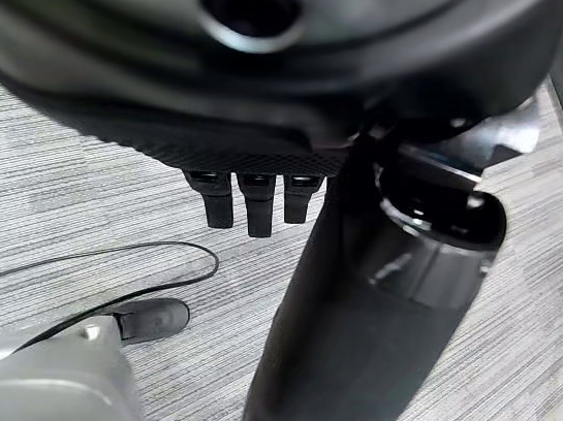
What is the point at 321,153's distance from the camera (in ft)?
0.24

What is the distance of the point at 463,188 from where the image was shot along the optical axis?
2.65 inches

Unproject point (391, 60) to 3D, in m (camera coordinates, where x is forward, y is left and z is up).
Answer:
(0.047, -0.016, 0.022)

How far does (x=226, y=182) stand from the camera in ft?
0.45

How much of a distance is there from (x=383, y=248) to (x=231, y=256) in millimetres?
568

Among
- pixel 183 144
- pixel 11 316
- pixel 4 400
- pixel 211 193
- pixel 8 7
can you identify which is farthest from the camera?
pixel 11 316

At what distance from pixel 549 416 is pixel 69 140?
1.38m

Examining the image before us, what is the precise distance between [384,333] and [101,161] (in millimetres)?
618

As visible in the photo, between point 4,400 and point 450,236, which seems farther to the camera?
point 4,400

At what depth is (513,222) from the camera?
2.943 ft

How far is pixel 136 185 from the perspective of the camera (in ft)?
1.92

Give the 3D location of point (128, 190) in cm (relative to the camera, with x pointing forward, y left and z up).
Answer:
(57.9, 27.1, 3.5)

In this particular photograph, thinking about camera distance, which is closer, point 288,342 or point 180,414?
point 288,342

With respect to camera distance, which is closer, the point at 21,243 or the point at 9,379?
the point at 9,379

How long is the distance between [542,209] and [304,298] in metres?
1.20

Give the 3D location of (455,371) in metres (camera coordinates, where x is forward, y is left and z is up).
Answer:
(0.741, -0.434, -0.404)

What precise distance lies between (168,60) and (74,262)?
600 mm

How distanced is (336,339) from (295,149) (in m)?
0.05

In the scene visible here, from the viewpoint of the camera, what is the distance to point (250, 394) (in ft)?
0.36

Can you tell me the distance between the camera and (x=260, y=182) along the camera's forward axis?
0.463 ft

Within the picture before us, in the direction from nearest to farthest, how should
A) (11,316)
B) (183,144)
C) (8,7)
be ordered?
(8,7) < (183,144) < (11,316)

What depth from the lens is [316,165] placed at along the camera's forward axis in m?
0.08

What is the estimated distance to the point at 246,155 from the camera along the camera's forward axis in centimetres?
8.0
